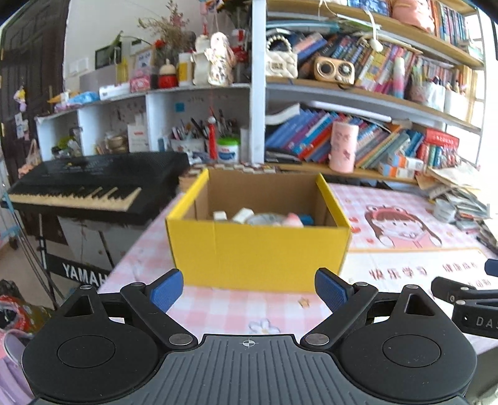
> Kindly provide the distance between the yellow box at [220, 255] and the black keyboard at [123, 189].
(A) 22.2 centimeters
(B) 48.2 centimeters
(B)
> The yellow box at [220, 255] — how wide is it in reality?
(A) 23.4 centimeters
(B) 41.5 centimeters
(A)
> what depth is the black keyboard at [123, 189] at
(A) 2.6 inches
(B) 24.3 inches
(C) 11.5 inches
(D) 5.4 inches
(B)
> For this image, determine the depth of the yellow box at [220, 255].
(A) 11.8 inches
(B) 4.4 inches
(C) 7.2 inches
(A)
